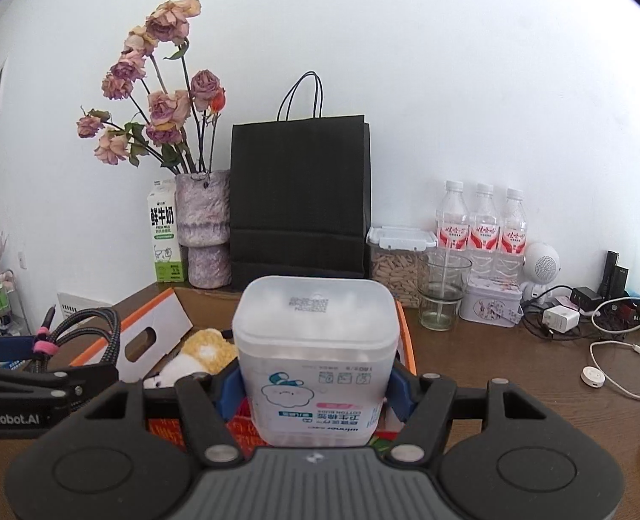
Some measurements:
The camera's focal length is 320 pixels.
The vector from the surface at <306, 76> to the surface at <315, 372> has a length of 62.3 cm.
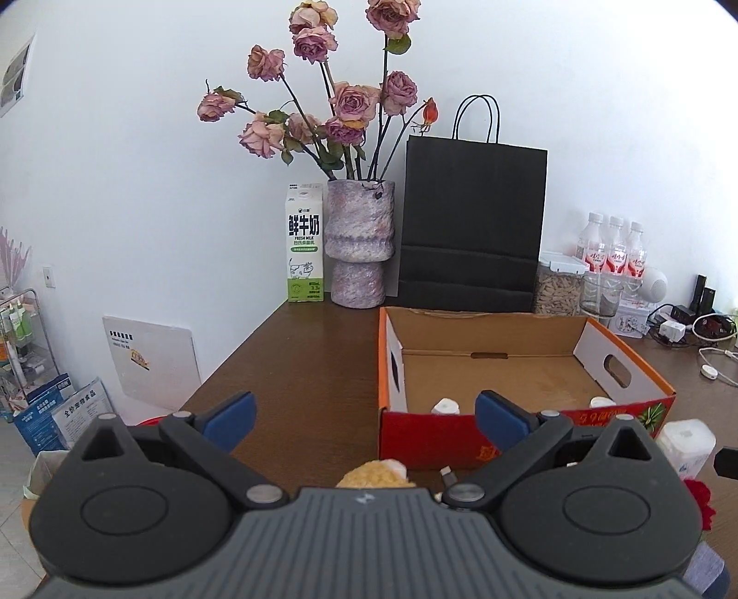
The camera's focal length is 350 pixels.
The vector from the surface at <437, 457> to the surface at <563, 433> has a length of 21.9 cm.
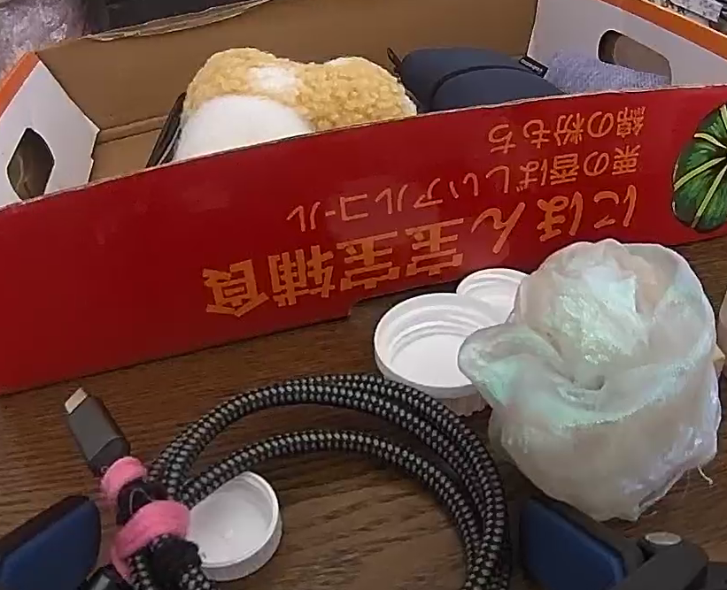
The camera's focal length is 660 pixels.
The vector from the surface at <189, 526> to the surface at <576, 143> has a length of 16.2 cm.
